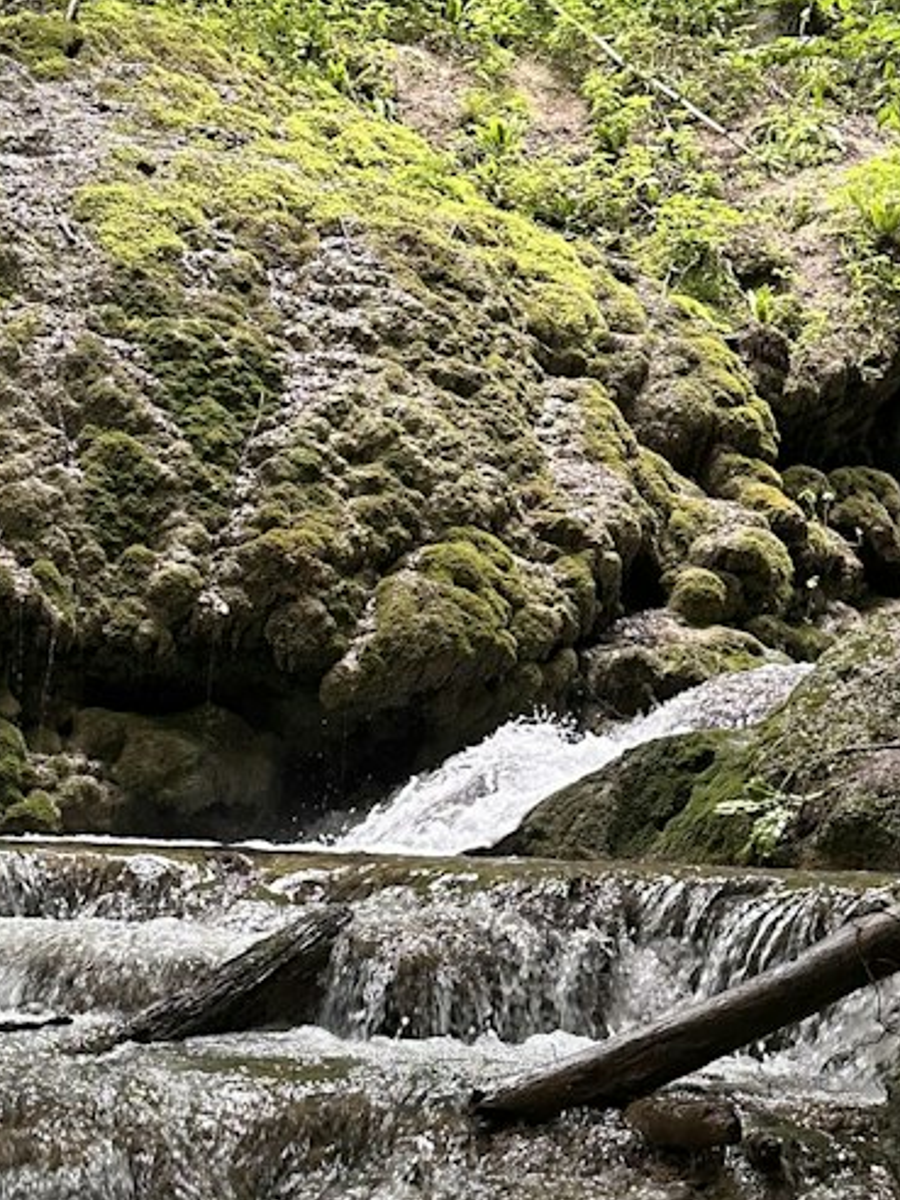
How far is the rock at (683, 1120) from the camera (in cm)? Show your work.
Opposite edges: (624, 1120), (740, 1120)
Physical span ≈ 35.4 cm
Span in pixels = 740 - 624 = 116 px
Focal length ≈ 1710 px
Depth = focal length × physical span / span in pixels = 1710 × 35.4 / 116 = 521.8 cm
